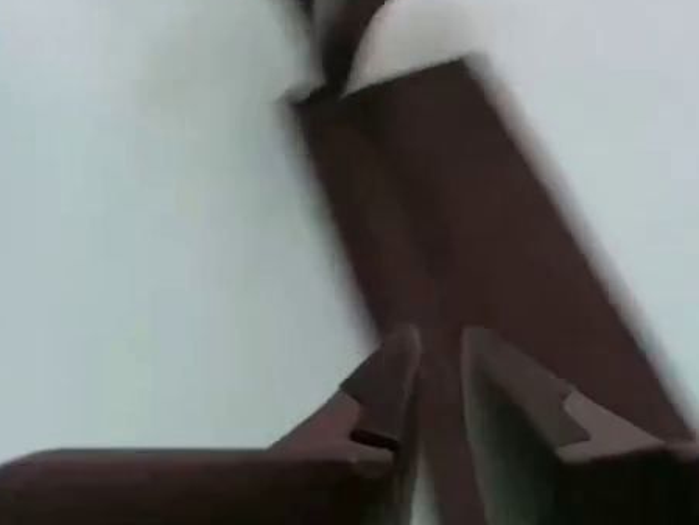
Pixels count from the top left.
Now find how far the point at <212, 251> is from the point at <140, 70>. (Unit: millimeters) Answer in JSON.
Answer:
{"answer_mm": 125}
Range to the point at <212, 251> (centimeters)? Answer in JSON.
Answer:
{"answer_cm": 25.6}
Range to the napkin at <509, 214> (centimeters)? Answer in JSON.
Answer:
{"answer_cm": 26.0}
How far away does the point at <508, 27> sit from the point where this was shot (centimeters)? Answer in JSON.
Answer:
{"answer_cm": 30.6}
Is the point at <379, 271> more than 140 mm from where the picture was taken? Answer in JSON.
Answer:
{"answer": true}
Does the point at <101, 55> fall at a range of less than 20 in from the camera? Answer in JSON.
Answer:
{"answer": true}
